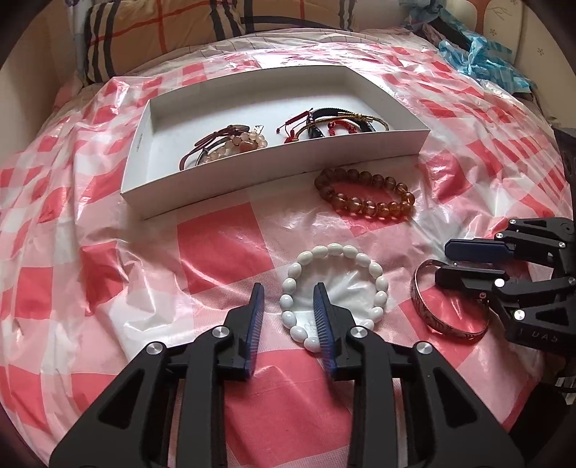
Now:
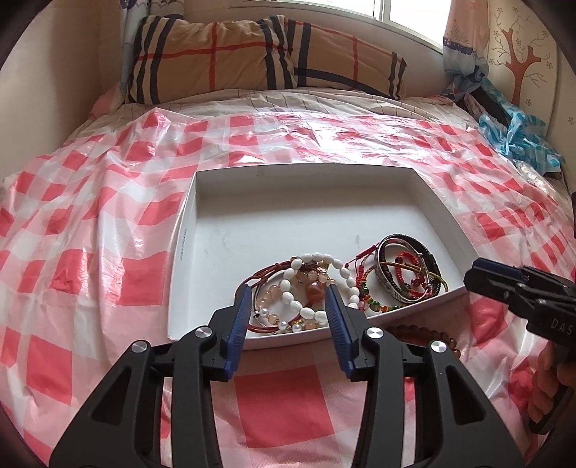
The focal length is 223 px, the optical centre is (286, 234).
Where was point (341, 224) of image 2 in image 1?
[276, 109]
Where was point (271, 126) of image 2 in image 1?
[219, 66]
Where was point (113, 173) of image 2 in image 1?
[83, 131]
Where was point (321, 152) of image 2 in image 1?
hidden
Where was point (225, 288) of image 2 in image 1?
[174, 164]
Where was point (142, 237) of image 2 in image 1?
[110, 160]
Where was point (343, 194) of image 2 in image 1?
[279, 92]
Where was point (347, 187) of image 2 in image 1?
[283, 87]
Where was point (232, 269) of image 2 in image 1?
[180, 154]
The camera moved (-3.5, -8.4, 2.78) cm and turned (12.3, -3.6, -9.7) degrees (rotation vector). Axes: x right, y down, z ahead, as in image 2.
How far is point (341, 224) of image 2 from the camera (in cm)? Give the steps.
Same point in image 1: (276, 109)
Lens distortion: too large to triangulate
Estimated depth ≈ 23.5 cm
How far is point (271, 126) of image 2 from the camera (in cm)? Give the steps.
Same point in image 1: (219, 66)
Lens distortion: too large to triangulate
Estimated depth ≈ 46.2 cm
